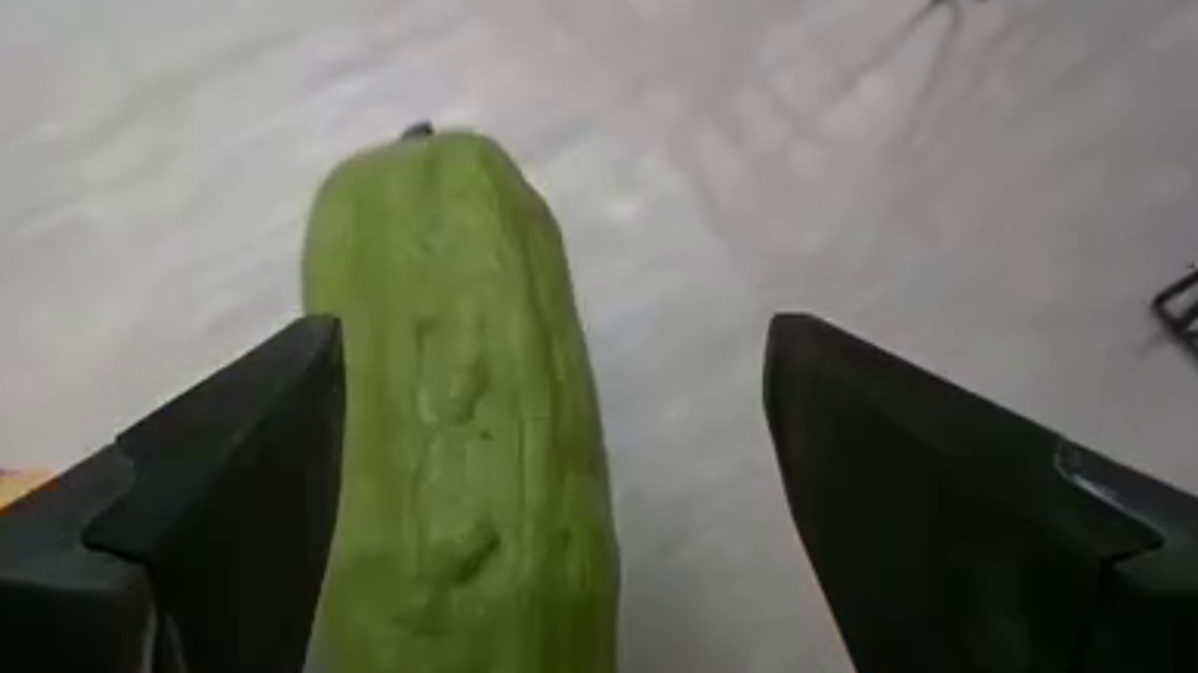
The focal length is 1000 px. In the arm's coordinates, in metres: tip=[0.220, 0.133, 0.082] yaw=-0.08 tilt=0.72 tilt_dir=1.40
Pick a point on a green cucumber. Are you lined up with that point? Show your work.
Green cucumber: at (461, 433)
Where the gripper would land if it went straight down: (516, 415)
Error right in the picture ≈ -0.008 m
Error up in the picture ≈ -0.003 m
Picture right, in the arm's axes = (cos(yaw), sin(yaw)) = (cos(-0.08), sin(-0.08)) = (0.997, -0.080)
Picture up, in the arm's axes = (-sin(yaw), cos(yaw)) = (0.080, 0.997)
Move = error right × picture right + error up × picture up = -0.008 × (0.997, -0.080) + (-0.003) × (0.080, 0.997) = (-0.008, -0.002) m
Goal = tip + move = (0.220, 0.133) + (-0.008, -0.002) = (0.212, 0.131) m
Distance to move = √((-0.008)² + (-0.002)²) = 0.008 m
Lined up (within 0.02 m)? 0.008 < 0.02, so yes
